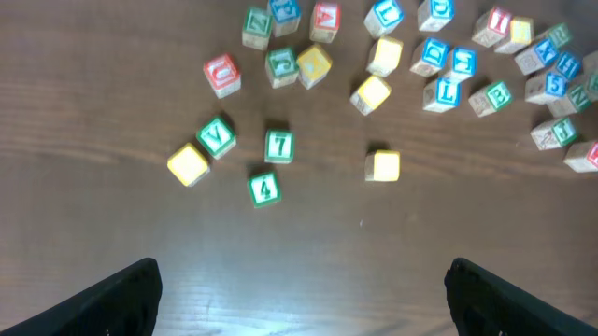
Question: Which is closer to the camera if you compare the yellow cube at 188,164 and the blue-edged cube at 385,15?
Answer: yellow cube

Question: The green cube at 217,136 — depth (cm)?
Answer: 32.0

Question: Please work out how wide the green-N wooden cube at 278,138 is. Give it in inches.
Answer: 1.2

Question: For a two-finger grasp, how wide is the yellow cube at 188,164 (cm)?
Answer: 3.2

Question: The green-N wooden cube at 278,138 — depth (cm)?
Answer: 33.0

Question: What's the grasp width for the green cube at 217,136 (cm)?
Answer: 3.2

